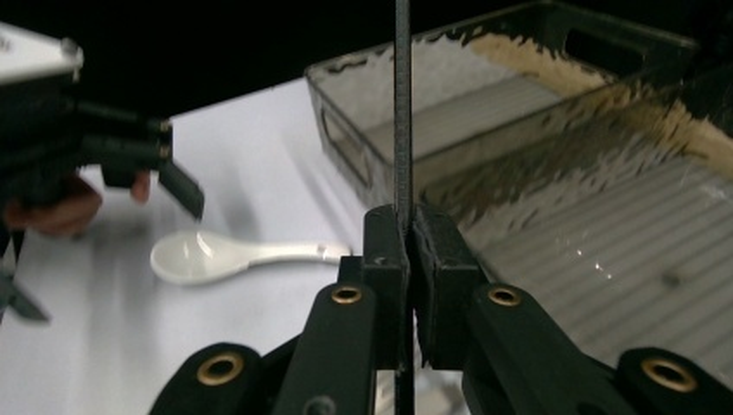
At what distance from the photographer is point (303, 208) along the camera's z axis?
30.6 centimetres

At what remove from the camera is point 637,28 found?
0.304 m

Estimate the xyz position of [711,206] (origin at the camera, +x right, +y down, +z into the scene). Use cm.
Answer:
(23.9, -0.1, 25.8)

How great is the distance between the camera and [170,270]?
250mm

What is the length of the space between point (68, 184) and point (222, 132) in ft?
0.542

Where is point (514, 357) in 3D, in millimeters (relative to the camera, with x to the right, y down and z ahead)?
(21, 22, 54)

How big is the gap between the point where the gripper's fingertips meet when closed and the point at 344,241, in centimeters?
16.6

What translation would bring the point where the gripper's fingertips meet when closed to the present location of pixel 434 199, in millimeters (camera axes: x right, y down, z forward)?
(27, -11, 87)

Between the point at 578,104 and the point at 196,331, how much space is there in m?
0.286

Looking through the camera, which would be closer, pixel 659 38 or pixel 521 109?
pixel 659 38

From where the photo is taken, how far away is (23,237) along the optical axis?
0.316 m

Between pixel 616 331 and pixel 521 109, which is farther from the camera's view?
pixel 521 109

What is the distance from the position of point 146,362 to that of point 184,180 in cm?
11.4

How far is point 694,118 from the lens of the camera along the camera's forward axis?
273 millimetres

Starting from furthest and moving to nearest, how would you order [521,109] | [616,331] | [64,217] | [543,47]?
[543,47]
[521,109]
[64,217]
[616,331]

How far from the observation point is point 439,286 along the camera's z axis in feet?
0.239

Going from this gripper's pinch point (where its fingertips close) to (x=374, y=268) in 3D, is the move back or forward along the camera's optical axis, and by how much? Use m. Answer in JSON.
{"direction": "back", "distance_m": 0.037}

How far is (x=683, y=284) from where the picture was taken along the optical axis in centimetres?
22.0

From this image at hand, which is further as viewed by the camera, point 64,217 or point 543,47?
point 543,47

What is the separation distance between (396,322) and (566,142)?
193 millimetres

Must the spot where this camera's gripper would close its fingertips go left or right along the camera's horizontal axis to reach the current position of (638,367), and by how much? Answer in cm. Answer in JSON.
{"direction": "right", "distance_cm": 3.1}

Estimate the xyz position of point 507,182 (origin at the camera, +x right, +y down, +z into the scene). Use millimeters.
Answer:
(83, -15, 220)

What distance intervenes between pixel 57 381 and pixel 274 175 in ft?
0.670

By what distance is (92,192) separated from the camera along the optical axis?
27.1 centimetres

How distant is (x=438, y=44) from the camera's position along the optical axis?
1.145 ft

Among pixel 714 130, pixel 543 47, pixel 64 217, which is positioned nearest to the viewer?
pixel 64 217
